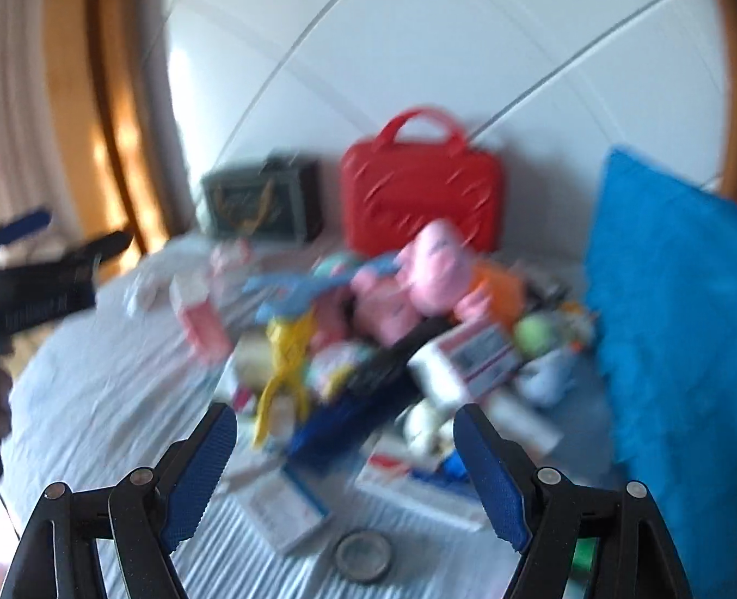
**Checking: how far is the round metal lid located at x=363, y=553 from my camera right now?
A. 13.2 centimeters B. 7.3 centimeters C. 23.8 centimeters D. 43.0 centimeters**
C

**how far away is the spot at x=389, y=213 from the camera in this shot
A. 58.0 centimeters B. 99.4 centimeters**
A

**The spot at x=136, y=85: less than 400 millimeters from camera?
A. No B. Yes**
A

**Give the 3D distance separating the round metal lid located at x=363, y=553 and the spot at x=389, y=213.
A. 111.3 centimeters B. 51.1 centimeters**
B

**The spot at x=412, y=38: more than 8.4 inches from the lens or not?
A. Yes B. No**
A

